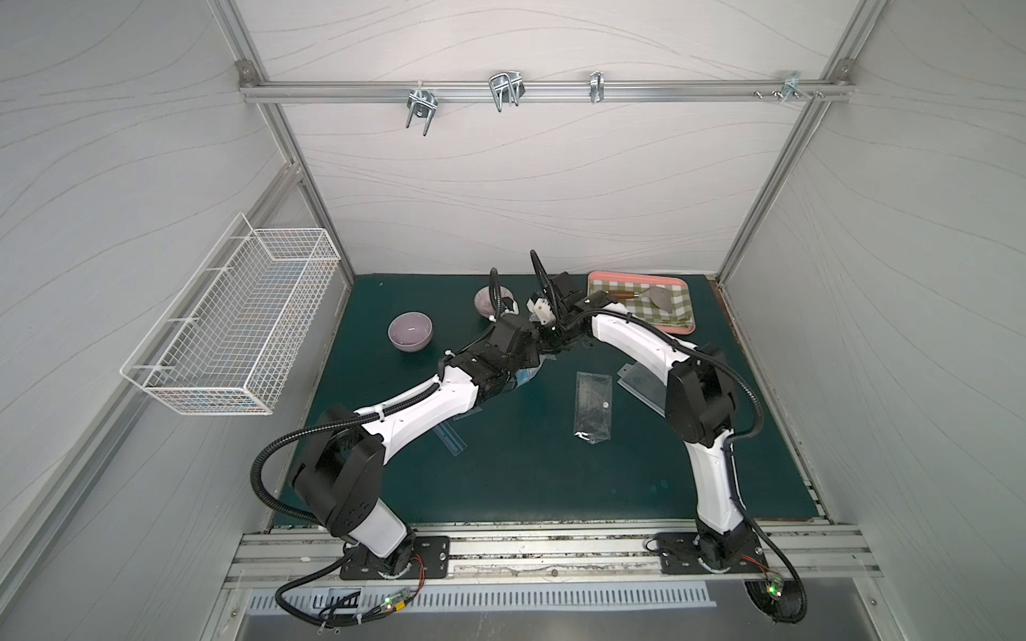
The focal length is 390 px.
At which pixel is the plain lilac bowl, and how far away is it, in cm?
(411, 331), 107.0 cm
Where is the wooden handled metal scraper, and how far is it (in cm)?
(661, 297), 117.5 cm
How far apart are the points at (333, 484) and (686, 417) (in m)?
0.47
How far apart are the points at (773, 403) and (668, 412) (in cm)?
62.0
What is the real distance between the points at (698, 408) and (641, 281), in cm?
71.5
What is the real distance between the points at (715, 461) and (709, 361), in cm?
16.1
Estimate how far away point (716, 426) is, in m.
0.58
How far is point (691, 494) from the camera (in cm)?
66.9
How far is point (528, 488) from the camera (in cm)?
84.2
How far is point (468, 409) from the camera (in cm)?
60.1
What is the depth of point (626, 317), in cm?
65.0
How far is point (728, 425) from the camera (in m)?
0.59
